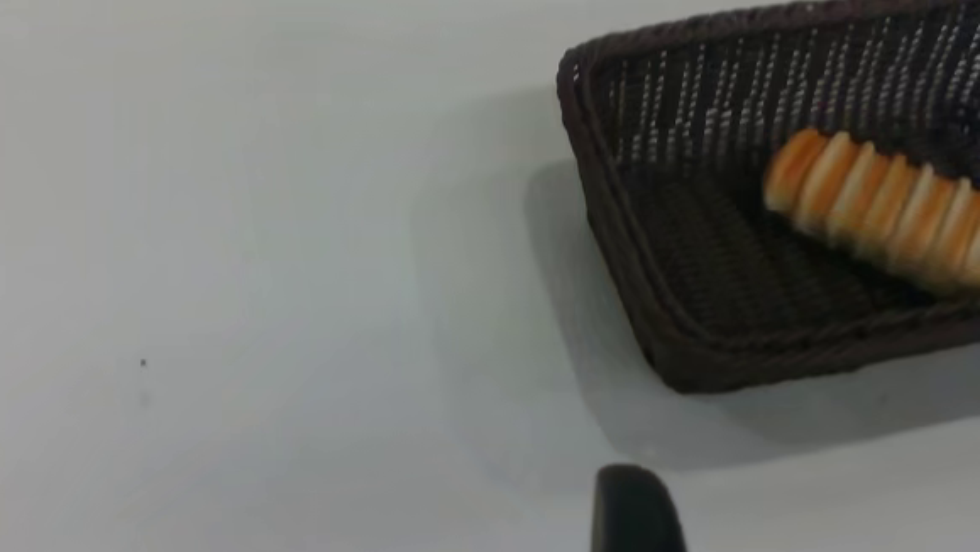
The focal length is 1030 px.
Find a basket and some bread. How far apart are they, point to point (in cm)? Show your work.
Basket: pixel (677, 109), depth ≈ 56.2 cm
Bread: pixel (906, 219), depth ≈ 52.0 cm
Difference in the image plane ≈ 12.2 cm
Depth difference = 56.2 − 52.0 = 4.2 cm
Total distance = √(difference in the image plane² + depth difference²) = √(12.2² + 4.2²) = 12.9 cm
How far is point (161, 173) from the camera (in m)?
0.604
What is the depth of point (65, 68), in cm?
65.1
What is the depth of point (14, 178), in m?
0.602
